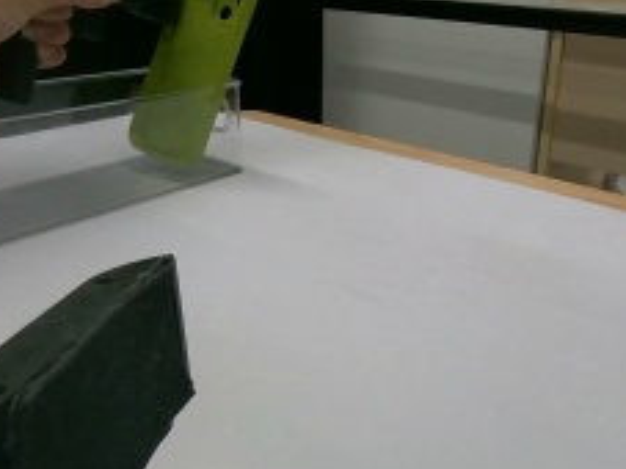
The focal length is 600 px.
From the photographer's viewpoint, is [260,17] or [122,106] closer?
[122,106]

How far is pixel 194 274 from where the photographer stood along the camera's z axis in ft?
1.143

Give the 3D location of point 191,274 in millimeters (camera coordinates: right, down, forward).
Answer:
(-66, 22, 349)

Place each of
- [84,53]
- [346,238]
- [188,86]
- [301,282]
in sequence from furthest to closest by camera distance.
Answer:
[84,53] → [188,86] → [346,238] → [301,282]

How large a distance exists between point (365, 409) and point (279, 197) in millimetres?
243

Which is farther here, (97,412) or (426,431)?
(426,431)

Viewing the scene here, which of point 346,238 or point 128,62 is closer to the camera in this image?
point 346,238

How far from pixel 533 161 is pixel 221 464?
1468mm

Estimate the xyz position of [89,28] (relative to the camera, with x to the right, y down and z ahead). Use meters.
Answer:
(-0.153, -0.144, 0.449)

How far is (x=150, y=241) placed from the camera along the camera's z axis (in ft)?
1.277

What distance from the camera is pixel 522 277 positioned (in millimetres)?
329

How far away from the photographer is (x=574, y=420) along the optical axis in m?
0.222

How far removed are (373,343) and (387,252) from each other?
0.097m

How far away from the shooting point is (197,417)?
238mm

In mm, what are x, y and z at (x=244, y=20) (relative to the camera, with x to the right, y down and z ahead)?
(-51, -166, 481)

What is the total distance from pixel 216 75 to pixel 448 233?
0.225 meters

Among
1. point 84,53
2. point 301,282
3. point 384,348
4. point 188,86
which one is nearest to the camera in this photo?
point 384,348

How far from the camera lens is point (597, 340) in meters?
0.269

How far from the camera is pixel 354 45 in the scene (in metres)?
1.796

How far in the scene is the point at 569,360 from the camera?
257 millimetres

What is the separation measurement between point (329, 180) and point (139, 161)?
0.141 m

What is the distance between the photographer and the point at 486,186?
470 mm

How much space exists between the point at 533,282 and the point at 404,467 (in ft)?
0.521
